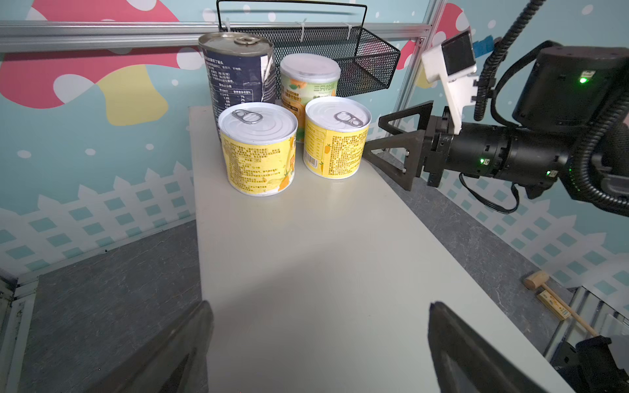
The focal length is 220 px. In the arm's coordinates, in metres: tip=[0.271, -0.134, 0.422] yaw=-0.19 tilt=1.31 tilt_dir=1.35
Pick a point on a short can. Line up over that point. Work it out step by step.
Short can: at (311, 72)
Spot straight below the gripper: (307, 360)
Offset right in the picture ≈ -0.006 m
Offset up in the picture ≈ 0.236 m
Picture right, in the arm's axes = (cos(yaw), sin(yaw)) = (cos(-0.19), sin(-0.19)) = (0.982, -0.189)
Picture up, in the arm's axes = (-sin(yaw), cos(yaw)) = (0.189, 0.982)
Move = offset right × picture right + offset up × picture up = -0.006 × (0.982, -0.189) + 0.236 × (0.189, 0.982) = (0.039, 0.233) m
Goal = tip + move = (0.271, -0.134) + (0.039, 0.233) = (0.310, 0.099) m
Distance to move = √(0.039² + 0.233²) = 0.236 m
Lined up before the move (within 0.02 m)? 0.236 ≥ 0.02, so no
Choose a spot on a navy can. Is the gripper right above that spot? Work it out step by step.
Navy can: at (237, 53)
Spot straight below the gripper: (307, 360)
Offset right in the picture ≈ -0.078 m
Offset up in the picture ≈ 0.201 m
Picture right, in the arm's axes = (cos(yaw), sin(yaw)) = (cos(-0.19), sin(-0.19)) = (0.982, -0.189)
Picture up, in the arm's axes = (-sin(yaw), cos(yaw)) = (0.189, 0.982)
Move = offset right × picture right + offset up × picture up = -0.078 × (0.982, -0.189) + 0.201 × (0.189, 0.982) = (-0.039, 0.212) m
Goal = tip + move = (0.271, -0.134) + (-0.039, 0.212) = (0.232, 0.078) m
Distance to move = √((-0.039)² + 0.212²) = 0.216 m
Lined up (within 0.02 m)? 0.216 ≥ 0.02, so no
